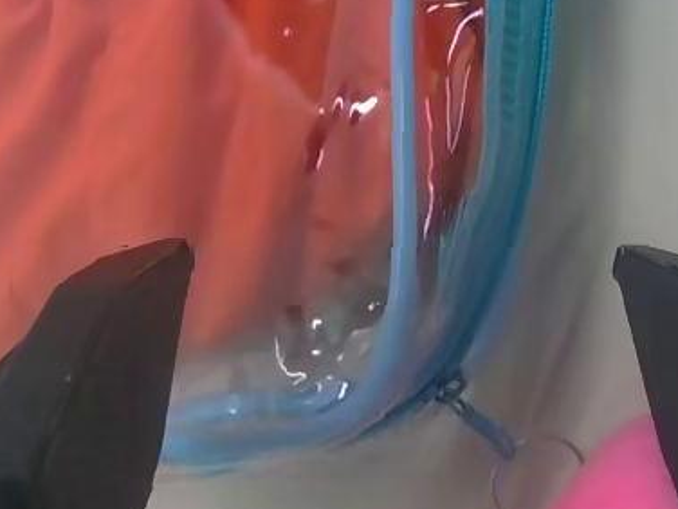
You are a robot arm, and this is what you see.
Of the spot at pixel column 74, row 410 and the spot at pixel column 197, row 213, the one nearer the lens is the spot at pixel column 74, row 410.
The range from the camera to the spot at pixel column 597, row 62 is five inches.
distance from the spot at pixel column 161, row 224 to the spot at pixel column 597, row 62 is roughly three inches
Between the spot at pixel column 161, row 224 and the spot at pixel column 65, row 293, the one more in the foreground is the spot at pixel column 65, row 293.
